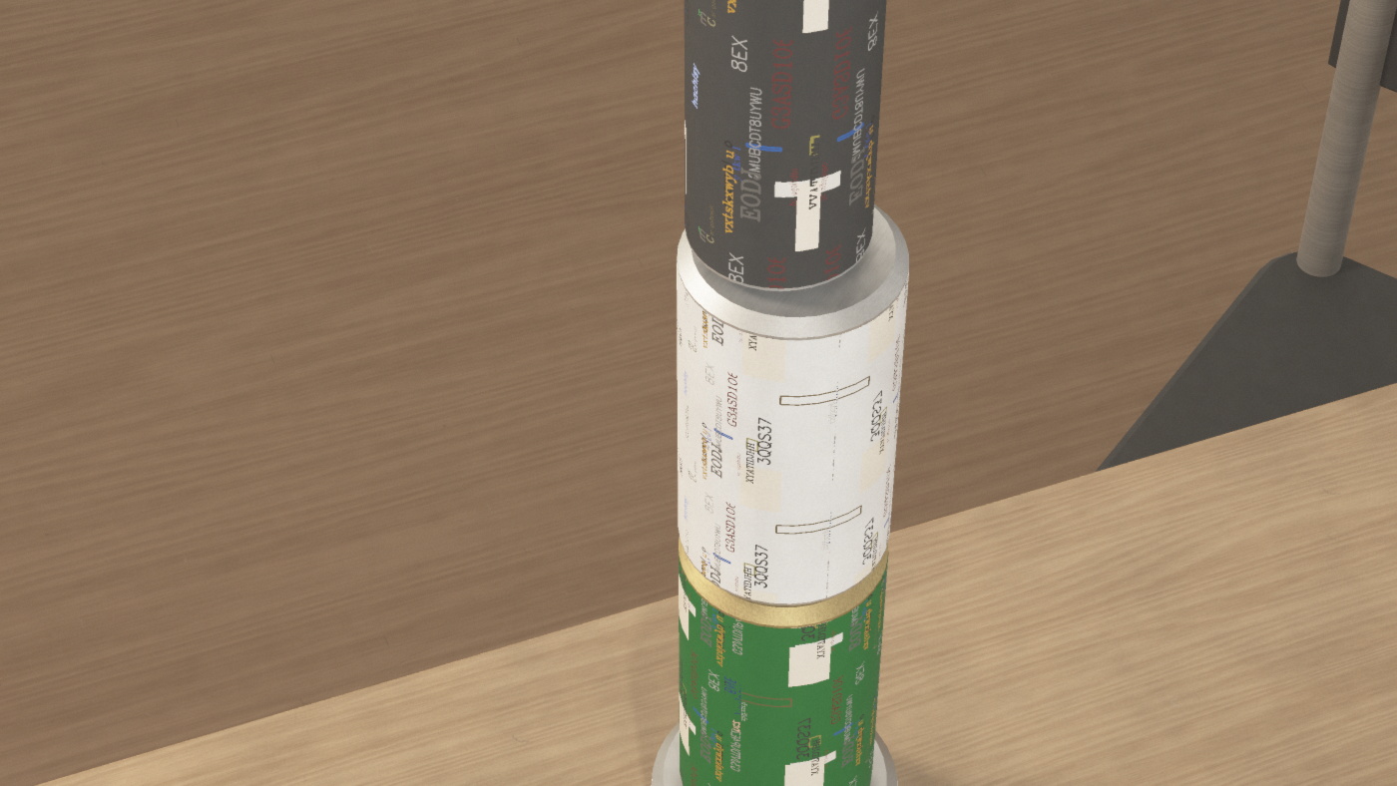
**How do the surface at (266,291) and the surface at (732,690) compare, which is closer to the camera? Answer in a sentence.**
I'd say the surface at (732,690).

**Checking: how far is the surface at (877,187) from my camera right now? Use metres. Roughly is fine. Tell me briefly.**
2.6 metres or so.

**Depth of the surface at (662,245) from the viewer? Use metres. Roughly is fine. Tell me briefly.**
2.5 metres, roughly.

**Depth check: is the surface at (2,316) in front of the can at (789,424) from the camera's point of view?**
No.

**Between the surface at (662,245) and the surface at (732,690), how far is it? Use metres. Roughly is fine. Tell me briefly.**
~1.6 metres

